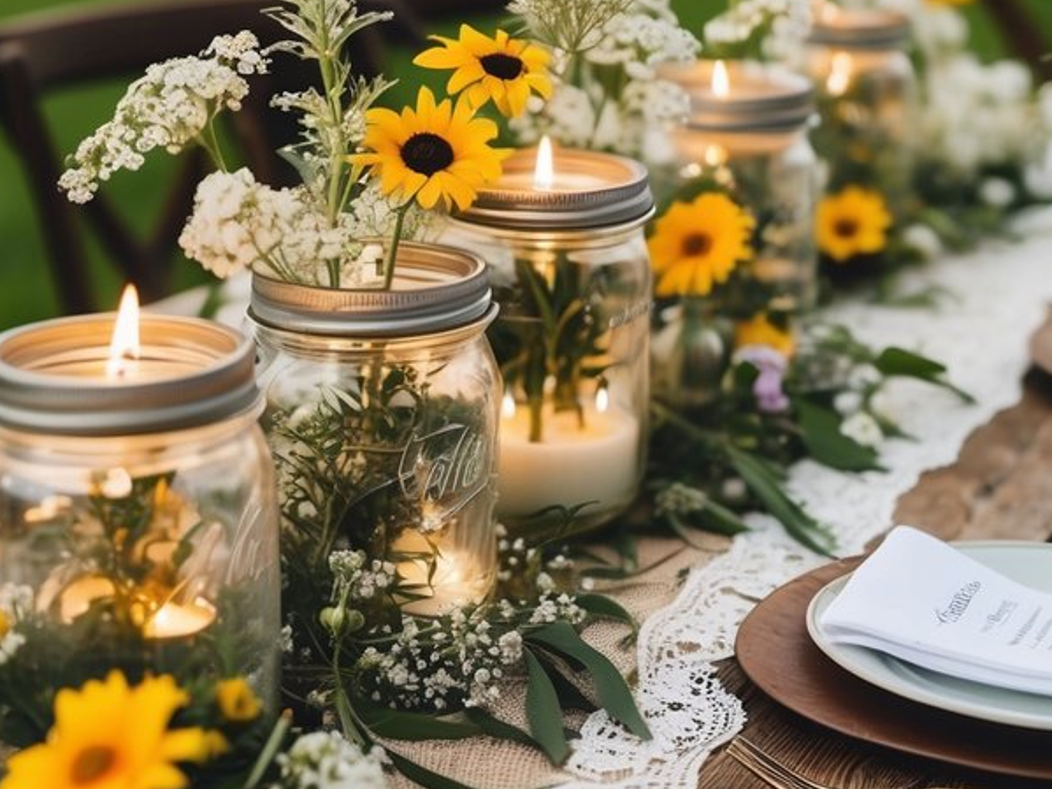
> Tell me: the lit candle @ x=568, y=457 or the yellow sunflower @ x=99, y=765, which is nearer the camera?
The yellow sunflower
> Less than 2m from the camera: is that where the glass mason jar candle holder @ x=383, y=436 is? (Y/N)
Y
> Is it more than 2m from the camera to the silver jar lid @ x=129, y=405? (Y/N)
N
